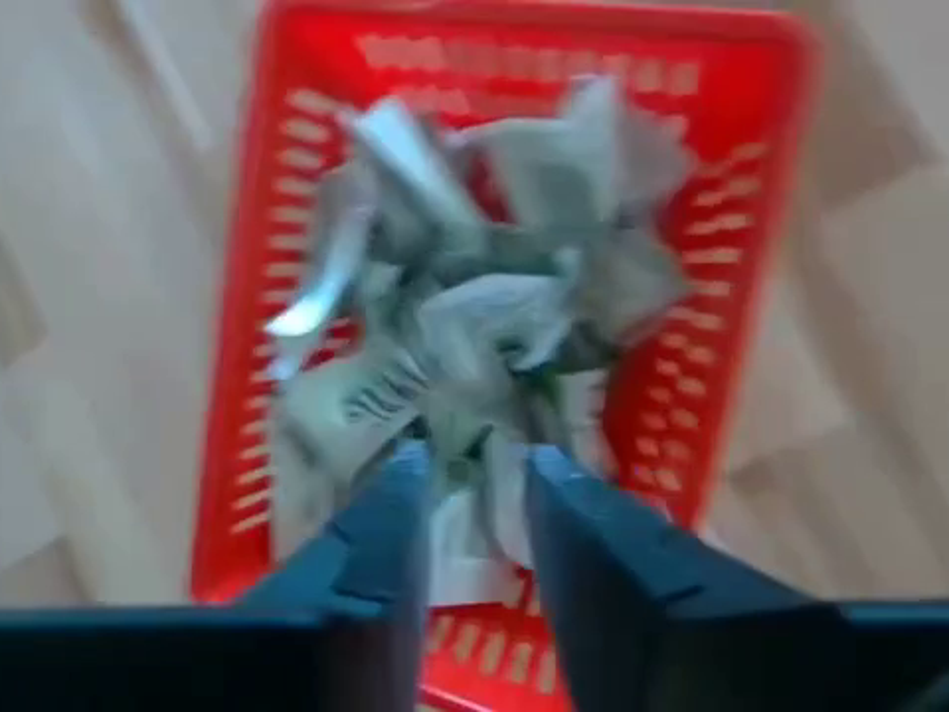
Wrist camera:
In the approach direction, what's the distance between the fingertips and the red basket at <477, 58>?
Ignoring sideways offset, the red basket at <477, 58> is ahead of the fingertips along the gripper's axis by 60 mm.
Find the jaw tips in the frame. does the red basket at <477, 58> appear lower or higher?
In the frame, the red basket at <477, 58> appears higher than the jaw tips.
